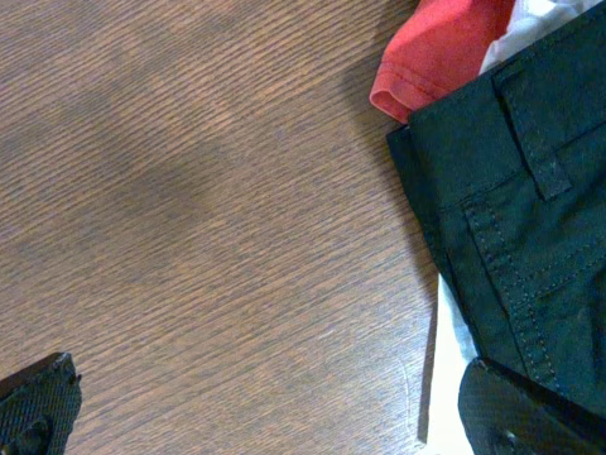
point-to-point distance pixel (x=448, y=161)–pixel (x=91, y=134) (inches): 6.2
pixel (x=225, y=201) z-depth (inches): 7.5
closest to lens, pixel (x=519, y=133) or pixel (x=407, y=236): pixel (x=519, y=133)
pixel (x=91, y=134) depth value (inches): 7.2
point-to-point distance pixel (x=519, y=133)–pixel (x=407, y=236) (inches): 2.5
